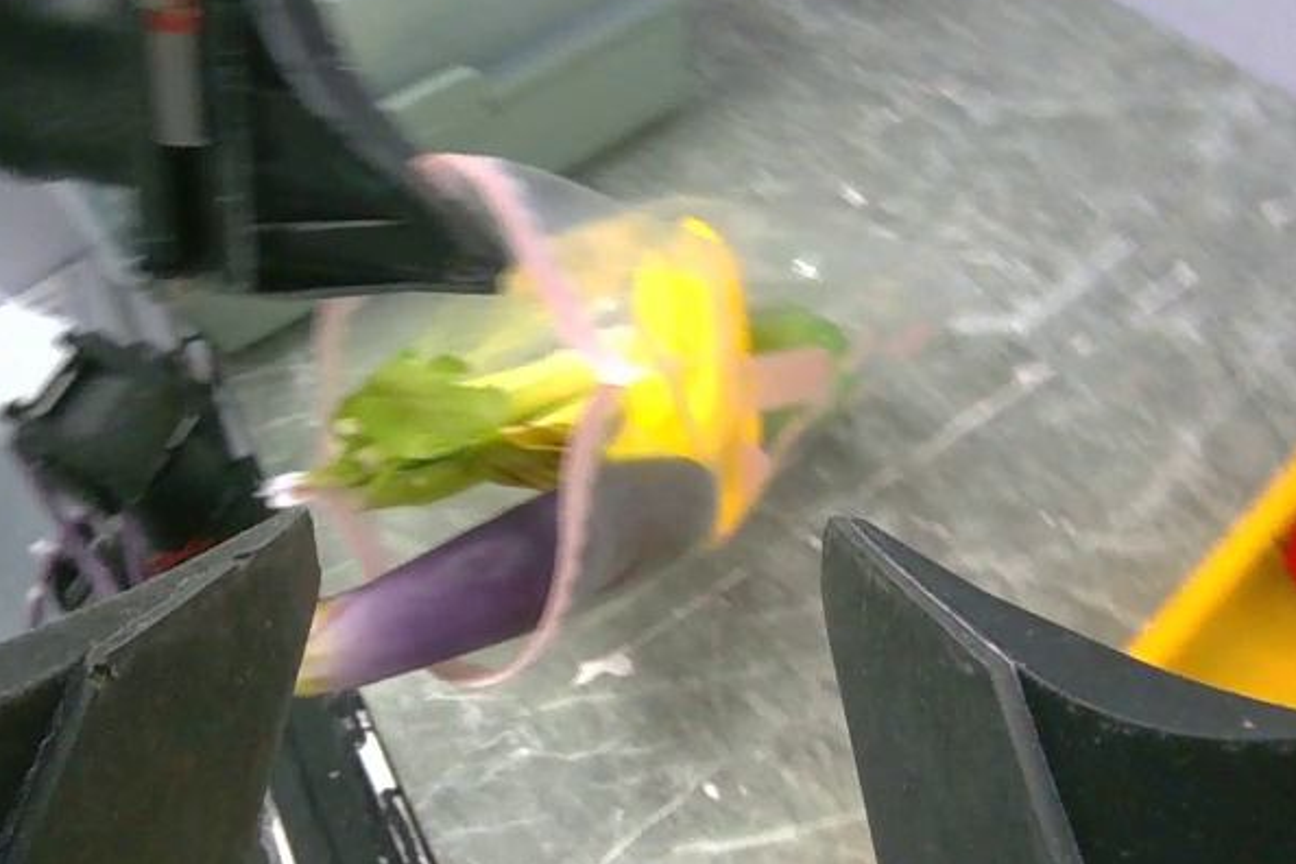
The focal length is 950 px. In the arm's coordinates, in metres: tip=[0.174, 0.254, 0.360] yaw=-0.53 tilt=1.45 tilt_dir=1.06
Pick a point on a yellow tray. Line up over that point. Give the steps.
Yellow tray: pixel (1240, 636)
Going straight down, the gripper lands at: (755, 862)
Error right in the image ≈ 0.238 m
Error up in the image ≈ 0.091 m
Image right, in the arm's axes = (cos(yaw), sin(yaw)) = (cos(-0.53), sin(-0.53)) = (0.863, -0.506)
Image up, in the arm's axes = (-sin(yaw), cos(yaw)) = (0.506, 0.863)
Move = error right × image right + error up × image up = 0.238 × (0.863, -0.506) + 0.091 × (0.506, 0.863) = (0.251, -0.042) m
Goal = tip + move = (0.174, 0.254) + (0.251, -0.042) = (0.425, 0.212) m
Distance to move = √(0.251² + (-0.042)²) = 0.254 m
Lined up before the move (within 0.02 m)? 0.254 ≥ 0.02, so no
